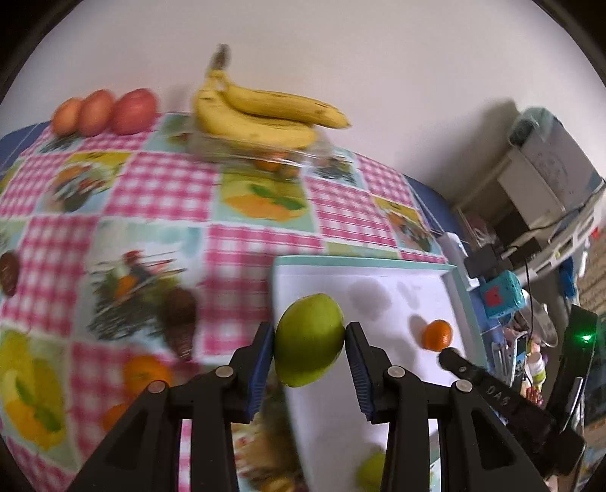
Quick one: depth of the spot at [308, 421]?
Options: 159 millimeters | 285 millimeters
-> 159 millimeters
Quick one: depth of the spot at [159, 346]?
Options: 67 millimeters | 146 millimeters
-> 146 millimeters
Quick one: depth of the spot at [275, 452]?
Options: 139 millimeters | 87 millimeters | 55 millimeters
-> 139 millimeters
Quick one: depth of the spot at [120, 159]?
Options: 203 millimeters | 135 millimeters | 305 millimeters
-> 203 millimeters
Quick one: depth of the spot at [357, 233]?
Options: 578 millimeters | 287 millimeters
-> 287 millimeters
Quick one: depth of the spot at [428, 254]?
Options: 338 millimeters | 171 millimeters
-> 338 millimeters
